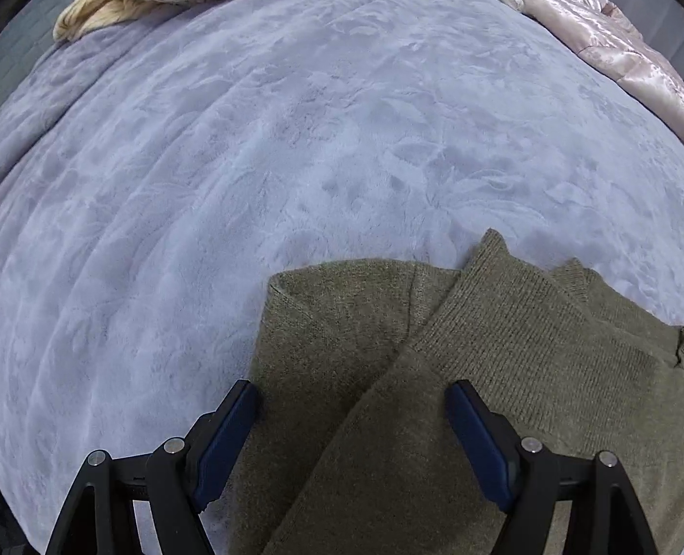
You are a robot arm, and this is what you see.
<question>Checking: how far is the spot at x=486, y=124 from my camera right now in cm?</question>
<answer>16.9 cm</answer>
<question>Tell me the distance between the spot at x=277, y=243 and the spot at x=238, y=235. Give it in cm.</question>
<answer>2.1 cm</answer>
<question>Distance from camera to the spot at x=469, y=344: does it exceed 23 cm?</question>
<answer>nope</answer>
